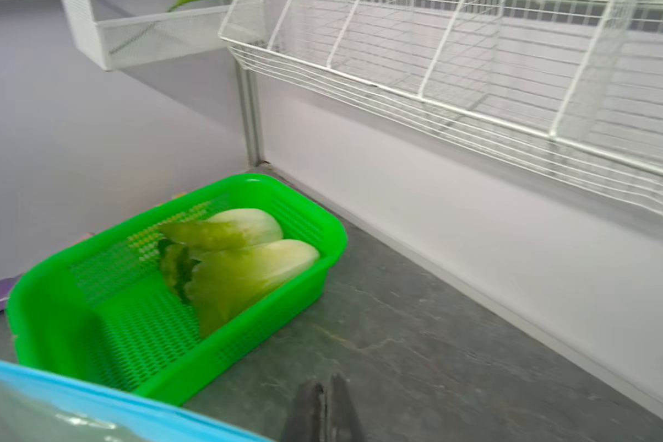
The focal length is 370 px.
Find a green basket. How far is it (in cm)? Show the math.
Position in the image: (319, 220)
Edge pixels: (142, 213), (219, 376)
Apparent span = sqrt((219 - 142)^2 + (376 - 213)^2) = 180 px
True span: about 25.0 cm
Distance from the camera = focal length * true span / apparent span = 370 * 25.0 / 180 = 51.4 cm
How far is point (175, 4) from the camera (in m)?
0.63
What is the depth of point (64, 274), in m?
0.48
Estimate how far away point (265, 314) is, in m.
0.44
